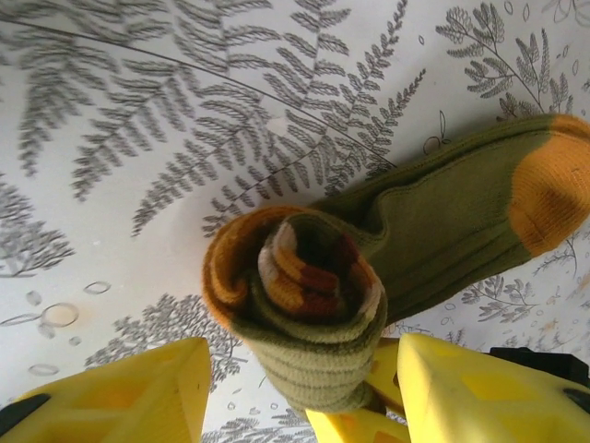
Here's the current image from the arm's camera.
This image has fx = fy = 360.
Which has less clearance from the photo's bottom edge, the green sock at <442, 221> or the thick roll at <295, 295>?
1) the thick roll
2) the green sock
1) the thick roll
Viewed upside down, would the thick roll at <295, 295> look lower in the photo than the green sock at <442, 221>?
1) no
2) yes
1) no
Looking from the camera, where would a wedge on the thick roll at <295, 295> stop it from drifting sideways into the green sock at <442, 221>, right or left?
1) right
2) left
1) right
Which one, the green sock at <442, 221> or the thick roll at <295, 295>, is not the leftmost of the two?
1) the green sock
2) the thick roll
1) the green sock
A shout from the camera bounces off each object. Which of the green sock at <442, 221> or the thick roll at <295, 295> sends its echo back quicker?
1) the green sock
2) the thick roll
2) the thick roll
